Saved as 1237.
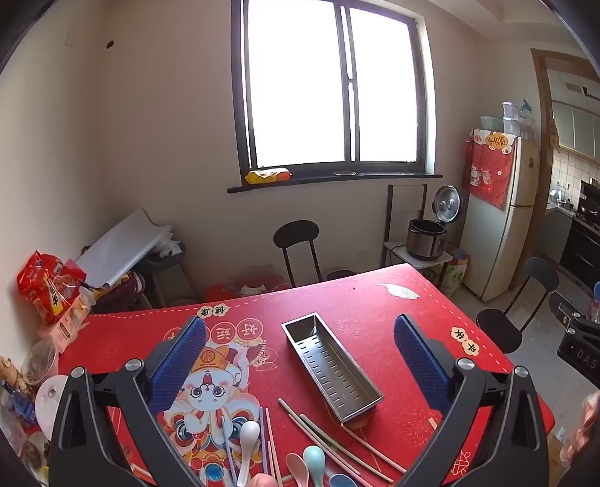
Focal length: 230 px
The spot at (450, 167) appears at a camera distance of 154.3 cm.
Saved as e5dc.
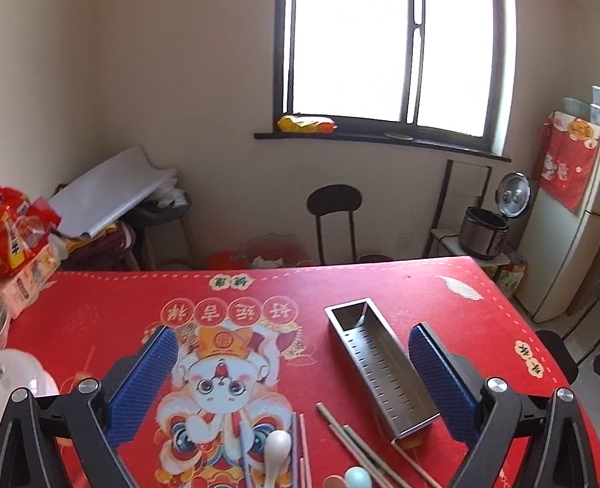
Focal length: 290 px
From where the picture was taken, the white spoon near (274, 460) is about 30.5 cm away.
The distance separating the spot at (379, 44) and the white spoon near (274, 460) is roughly 160.4 cm.
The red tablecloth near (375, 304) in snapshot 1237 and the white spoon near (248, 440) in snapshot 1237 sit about 49.3 cm from each other.
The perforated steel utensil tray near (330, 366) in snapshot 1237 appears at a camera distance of 46.0 cm.
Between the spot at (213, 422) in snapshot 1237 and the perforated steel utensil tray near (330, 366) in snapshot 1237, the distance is 28.1 cm.
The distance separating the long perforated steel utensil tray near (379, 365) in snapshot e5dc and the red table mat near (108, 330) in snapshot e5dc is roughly 54.2 cm.
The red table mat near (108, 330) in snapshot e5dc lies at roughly 47.7 cm from the camera.
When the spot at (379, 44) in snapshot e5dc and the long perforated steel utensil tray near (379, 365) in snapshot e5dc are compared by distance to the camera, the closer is the long perforated steel utensil tray near (379, 365) in snapshot e5dc.
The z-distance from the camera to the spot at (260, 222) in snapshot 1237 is 134.9 cm.
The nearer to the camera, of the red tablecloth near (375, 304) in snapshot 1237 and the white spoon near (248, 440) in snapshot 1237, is the white spoon.
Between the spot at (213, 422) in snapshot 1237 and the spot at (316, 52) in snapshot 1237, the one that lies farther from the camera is the spot at (316, 52) in snapshot 1237.
